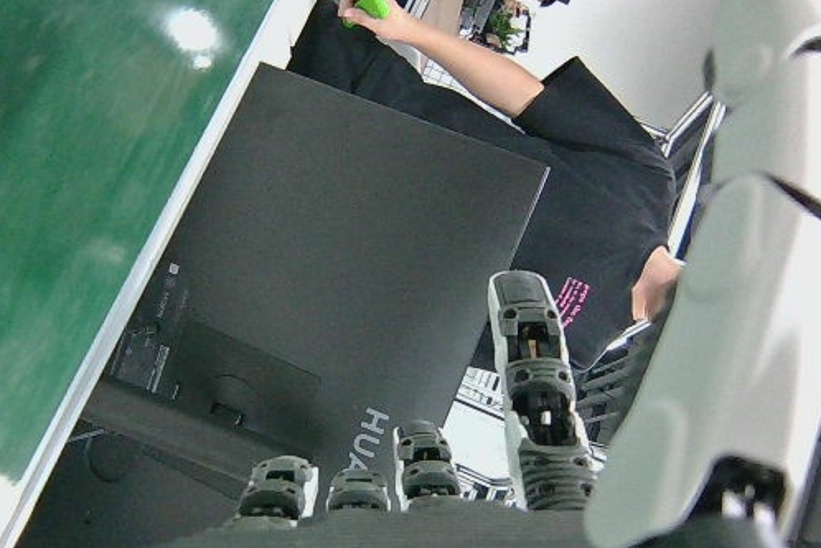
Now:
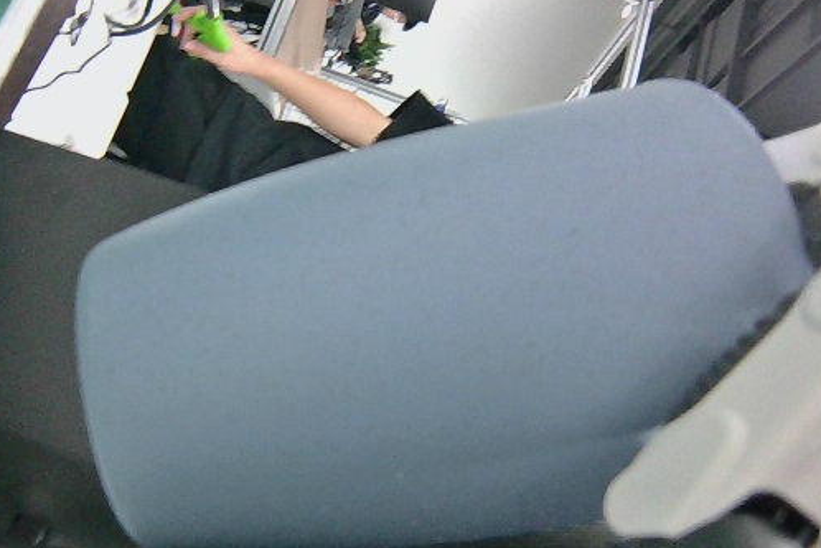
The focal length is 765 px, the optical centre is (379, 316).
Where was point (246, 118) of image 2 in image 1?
[394, 81]
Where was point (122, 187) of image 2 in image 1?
[332, 105]
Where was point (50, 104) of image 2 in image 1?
hidden
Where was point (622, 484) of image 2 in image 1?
on the gripper
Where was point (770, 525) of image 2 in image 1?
on the gripper
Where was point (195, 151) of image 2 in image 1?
hidden
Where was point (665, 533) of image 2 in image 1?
on the gripper
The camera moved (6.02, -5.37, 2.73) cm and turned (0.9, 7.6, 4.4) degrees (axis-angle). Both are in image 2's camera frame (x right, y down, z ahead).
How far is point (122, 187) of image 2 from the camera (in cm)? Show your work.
Same point in image 1: (332, 105)
Lens distortion: small
With the camera's turn undone = (332, 105) rotated by (-0.9, -7.6, -4.4) degrees = (213, 122)
Shift in x = 213 - 122 = 91 px
Pixels from centre = 213 - 379 = -166 px
Depth = (focal length × move right - pixels from centre × move ahead) / shift = (765 × 6.02 - (-166) × 2.73) / 91 = (4605.3 - (-453.18)) / 91 = 5058.48 / 91 = 55.6 cm
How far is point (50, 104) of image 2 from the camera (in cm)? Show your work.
Same point in image 1: hidden, so can't triangulate
Estimated depth ≈ 95.4 cm
